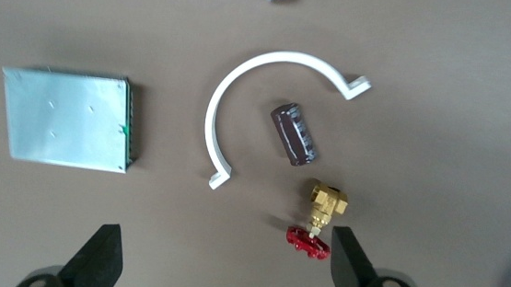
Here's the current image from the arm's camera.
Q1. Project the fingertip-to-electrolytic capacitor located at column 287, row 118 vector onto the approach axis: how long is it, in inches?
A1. 8.0 inches

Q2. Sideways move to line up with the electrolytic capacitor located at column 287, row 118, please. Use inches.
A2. Right by 1.9 inches

